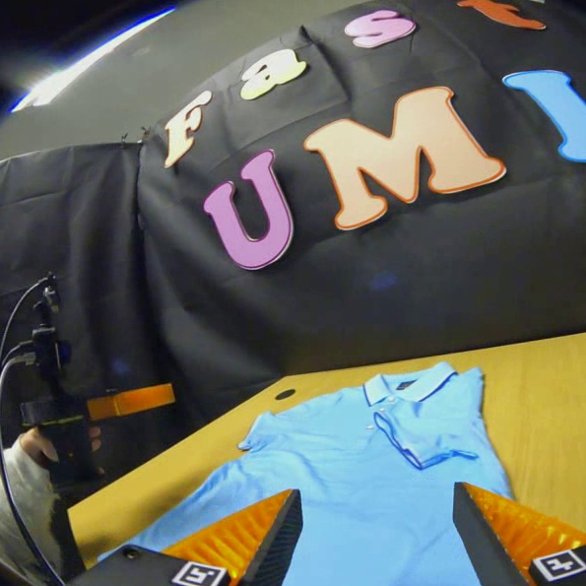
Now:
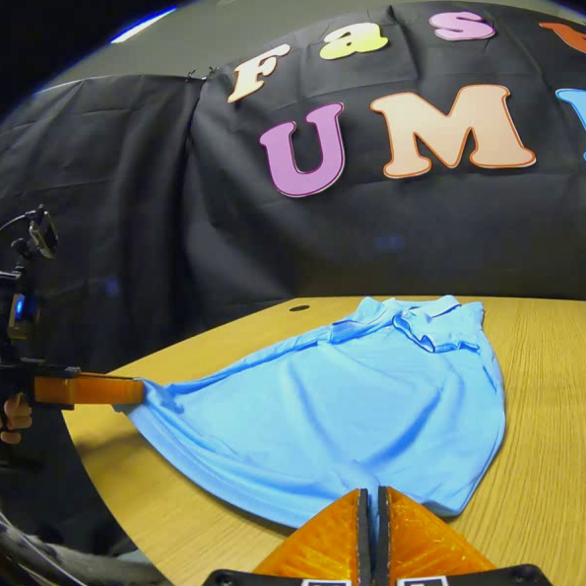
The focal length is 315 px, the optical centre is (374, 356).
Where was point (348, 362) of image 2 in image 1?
[326, 502]
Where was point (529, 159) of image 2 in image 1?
[497, 170]
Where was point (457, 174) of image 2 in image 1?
[419, 209]
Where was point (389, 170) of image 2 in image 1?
[342, 221]
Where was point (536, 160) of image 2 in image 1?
[506, 169]
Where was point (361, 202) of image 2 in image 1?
[324, 263]
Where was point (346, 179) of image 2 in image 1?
[300, 240]
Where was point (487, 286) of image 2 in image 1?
[488, 335]
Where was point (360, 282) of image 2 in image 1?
[349, 352]
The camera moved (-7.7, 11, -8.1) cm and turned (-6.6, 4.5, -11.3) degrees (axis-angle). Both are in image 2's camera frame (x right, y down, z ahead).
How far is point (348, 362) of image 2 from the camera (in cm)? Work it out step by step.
In image 1: (326, 502)
Lens distortion: too large to triangulate
Estimated depth: about 39.4 cm
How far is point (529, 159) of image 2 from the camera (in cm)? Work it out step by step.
In image 1: (497, 170)
Lens distortion: too large to triangulate
Estimated depth: about 51.3 cm
